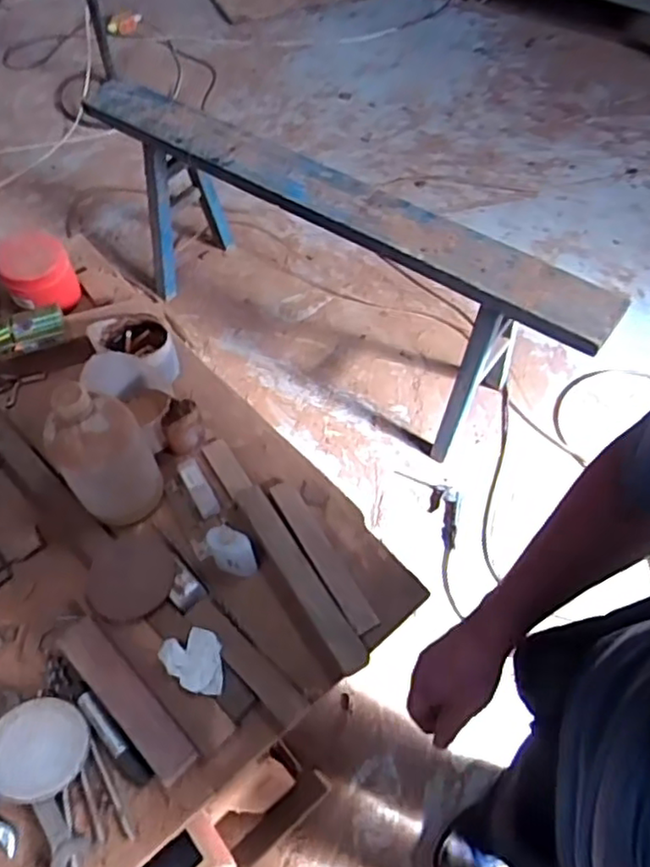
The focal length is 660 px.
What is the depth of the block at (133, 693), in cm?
67.2
